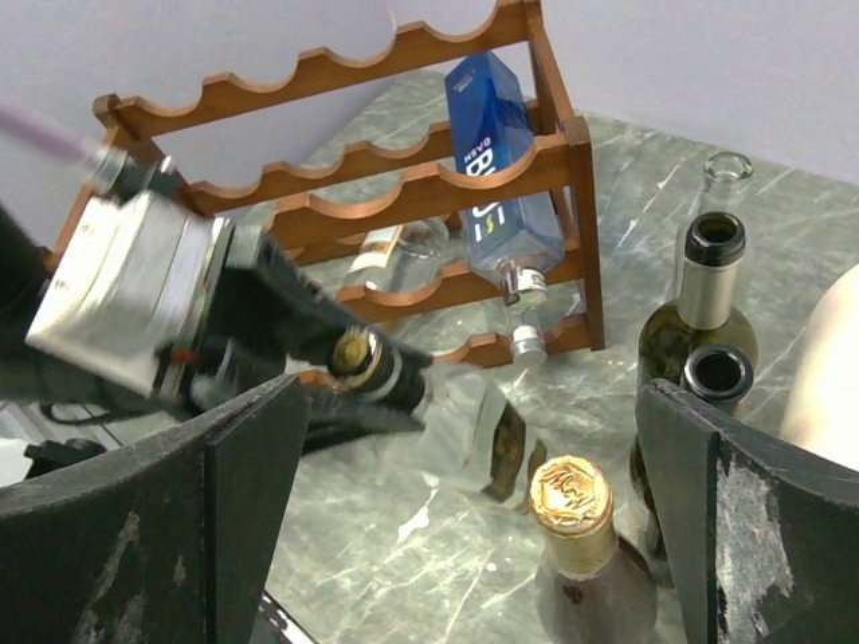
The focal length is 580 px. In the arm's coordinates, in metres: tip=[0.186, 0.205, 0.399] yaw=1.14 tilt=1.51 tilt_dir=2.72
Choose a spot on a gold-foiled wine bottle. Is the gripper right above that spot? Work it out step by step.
Gold-foiled wine bottle: at (595, 589)
Where the gripper would land: (578, 634)
Error right in the picture ≈ 0.022 m
Error up in the picture ≈ -0.016 m (as if seen from straight overhead; perspective puts the point's pixel above the landing spot)
Picture right, in the arm's axes = (cos(yaw), sin(yaw)) = (cos(1.14), sin(1.14)) = (0.418, 0.909)
Picture up, in the arm's axes = (-sin(yaw), cos(yaw)) = (-0.909, 0.418)
Move = error right × picture right + error up × picture up = 0.022 × (0.418, 0.909) + (-0.016) × (-0.909, 0.418) = (0.024, 0.013) m
Goal = tip + move = (0.186, 0.205) + (0.024, 0.013) = (0.210, 0.218) m
Length of the move = √(0.024² + 0.013²) = 0.027 m
Lined up (within 0.02 m)? 0.027 ≥ 0.02, so no
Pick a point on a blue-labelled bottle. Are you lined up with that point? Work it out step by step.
Blue-labelled bottle: at (513, 231)
Where the gripper would land: (578, 634)
Error right in the picture ≈ -0.015 m
Error up in the picture ≈ 0.246 m
Picture right, in the arm's axes = (cos(yaw), sin(yaw)) = (cos(1.14), sin(1.14)) = (0.418, 0.909)
Picture up, in the arm's axes = (-sin(yaw), cos(yaw)) = (-0.909, 0.418)
Move = error right × picture right + error up × picture up = -0.015 × (0.418, 0.909) + 0.246 × (-0.909, 0.418) = (-0.230, 0.089) m
Goal = tip + move = (0.186, 0.205) + (-0.230, 0.089) = (-0.044, 0.294) m
Length of the move = √((-0.230)² + 0.089²) = 0.247 m
Lined up (within 0.02 m)? 0.247 ≥ 0.02, so no
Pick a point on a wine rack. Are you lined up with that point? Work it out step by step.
Wine rack: at (326, 224)
Where the gripper would land: (578, 634)
Error right in the picture ≈ -0.147 m
Error up in the picture ≈ 0.237 m
Picture right, in the arm's axes = (cos(yaw), sin(yaw)) = (cos(1.14), sin(1.14)) = (0.418, 0.909)
Picture up, in the arm's axes = (-sin(yaw), cos(yaw)) = (-0.909, 0.418)
Move = error right × picture right + error up × picture up = -0.147 × (0.418, 0.909) + 0.237 × (-0.909, 0.418) = (-0.277, -0.035) m
Goal = tip + move = (0.186, 0.205) + (-0.277, -0.035) = (-0.091, 0.170) m
Length of the move = √((-0.277)² + (-0.035)²) = 0.279 m
Lined up (within 0.02 m)? 0.279 ≥ 0.02, so no
